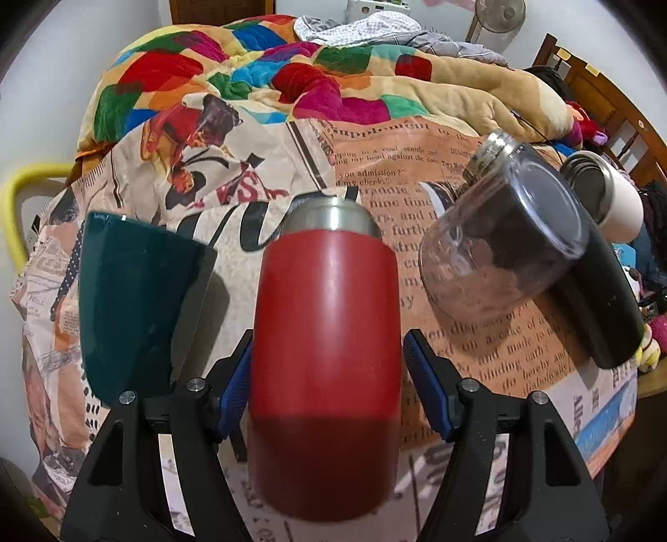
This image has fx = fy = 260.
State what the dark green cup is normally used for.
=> Holding drinks
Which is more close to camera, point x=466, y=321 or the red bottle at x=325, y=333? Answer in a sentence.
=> Depth-wise, of point x=466, y=321 and the red bottle at x=325, y=333, the nearer is the red bottle at x=325, y=333.
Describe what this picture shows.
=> A black two-fingered gripper is positioned around a red bottle on a newspaper-print surface, with a dark green cup, a clear container and other vessels nearby and a colourful patchwork blanket behind.
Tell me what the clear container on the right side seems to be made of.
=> It seems to be made of transparent plastic or glass.
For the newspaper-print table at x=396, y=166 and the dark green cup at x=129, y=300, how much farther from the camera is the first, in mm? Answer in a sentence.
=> Measured from the camera, the newspaper-print table at x=396, y=166 sits behind the dark green cup at x=129, y=300 by 226 mm.
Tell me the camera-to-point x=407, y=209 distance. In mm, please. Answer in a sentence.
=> The range from the camera to point x=407, y=209 is 164 mm.
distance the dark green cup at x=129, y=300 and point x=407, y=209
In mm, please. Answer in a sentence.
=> The actual distance between the dark green cup at x=129, y=300 and point x=407, y=209 is close to 164 mm.
